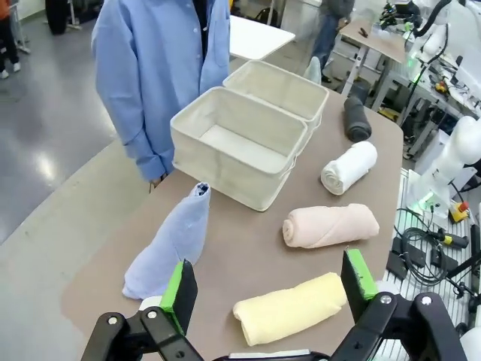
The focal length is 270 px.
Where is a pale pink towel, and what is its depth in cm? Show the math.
Position in the image: (313, 227)
Opposite edges: (328, 207), (332, 244)
Apparent size = sqrt((332 - 328)^2 + (244 - 207)^2) = 37 px
Real size ≈ 8.4 cm
Distance = focal length * real size / apparent size = 270 * 8.4 / 37 = 61.3 cm
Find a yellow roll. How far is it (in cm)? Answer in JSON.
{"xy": [276, 315], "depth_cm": 43.5}
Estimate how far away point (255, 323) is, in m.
0.42
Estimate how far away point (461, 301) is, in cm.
68.6
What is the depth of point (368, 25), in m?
2.24
